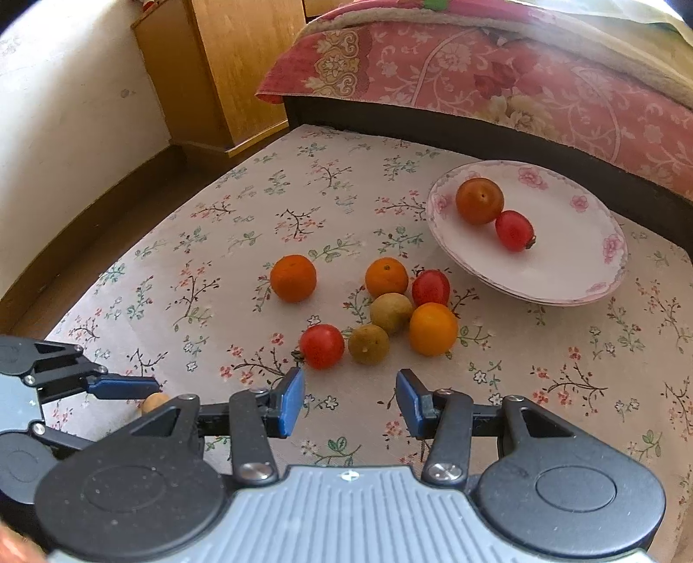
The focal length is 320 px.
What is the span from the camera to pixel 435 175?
1.084 ft

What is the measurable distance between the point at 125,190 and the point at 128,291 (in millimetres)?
947

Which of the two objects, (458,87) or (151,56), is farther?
(151,56)

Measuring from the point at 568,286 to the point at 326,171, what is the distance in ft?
0.941

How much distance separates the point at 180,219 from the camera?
340 mm

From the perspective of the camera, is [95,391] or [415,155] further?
[415,155]

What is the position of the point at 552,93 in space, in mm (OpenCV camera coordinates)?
(212, -217, 236)

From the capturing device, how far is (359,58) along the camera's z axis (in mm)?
347

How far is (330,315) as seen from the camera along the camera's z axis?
236mm

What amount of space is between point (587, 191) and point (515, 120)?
11.1 centimetres

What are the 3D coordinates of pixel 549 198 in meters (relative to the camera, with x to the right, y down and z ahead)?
(0.198, -0.100, 0.265)

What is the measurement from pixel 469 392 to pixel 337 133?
0.393m

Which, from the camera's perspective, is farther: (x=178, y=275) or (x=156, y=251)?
(x=156, y=251)

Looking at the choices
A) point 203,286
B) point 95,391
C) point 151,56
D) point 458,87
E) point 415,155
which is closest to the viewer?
point 95,391

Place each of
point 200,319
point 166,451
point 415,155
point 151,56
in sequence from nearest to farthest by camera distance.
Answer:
point 166,451 < point 200,319 < point 415,155 < point 151,56

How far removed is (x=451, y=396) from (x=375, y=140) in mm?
385

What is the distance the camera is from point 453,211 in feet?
0.860

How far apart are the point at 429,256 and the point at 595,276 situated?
0.467 feet

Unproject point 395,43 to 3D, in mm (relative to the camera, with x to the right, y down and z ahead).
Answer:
(57, -323, 309)

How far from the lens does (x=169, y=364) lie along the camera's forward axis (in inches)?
8.81

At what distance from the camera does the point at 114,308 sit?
26.7cm

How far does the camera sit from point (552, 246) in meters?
0.238

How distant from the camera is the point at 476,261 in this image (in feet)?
0.772
